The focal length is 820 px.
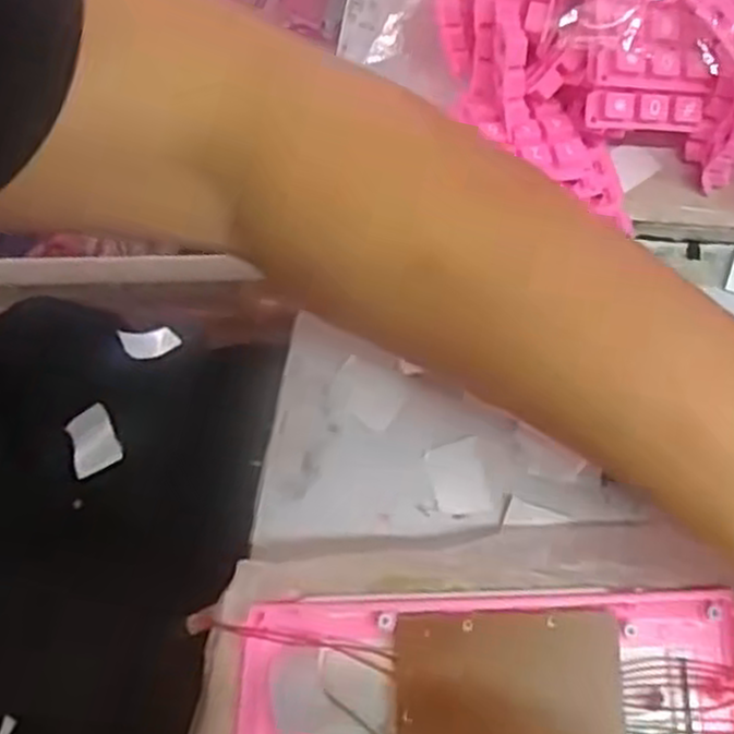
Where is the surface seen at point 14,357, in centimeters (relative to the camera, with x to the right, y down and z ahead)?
(-17.4, -1.0, 45.8)

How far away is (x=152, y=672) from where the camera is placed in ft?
1.444

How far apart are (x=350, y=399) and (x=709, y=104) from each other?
191 mm

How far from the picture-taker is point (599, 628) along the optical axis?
284 mm

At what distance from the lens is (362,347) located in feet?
1.158

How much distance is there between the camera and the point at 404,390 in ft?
1.148

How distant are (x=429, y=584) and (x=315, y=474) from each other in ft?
0.245

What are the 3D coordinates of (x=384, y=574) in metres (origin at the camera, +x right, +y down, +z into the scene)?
(0.009, 0.068, 0.299)

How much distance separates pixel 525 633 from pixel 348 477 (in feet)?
0.314

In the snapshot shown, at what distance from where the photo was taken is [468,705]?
0.283m

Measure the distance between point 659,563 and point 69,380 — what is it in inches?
12.11

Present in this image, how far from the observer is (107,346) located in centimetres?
47.5

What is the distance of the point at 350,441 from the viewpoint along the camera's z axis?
1.152 ft

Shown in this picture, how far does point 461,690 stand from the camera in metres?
0.284

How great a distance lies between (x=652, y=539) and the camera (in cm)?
29.8

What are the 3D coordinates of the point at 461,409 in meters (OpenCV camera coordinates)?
(0.041, 0.016, 0.345)

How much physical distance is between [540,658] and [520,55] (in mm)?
212
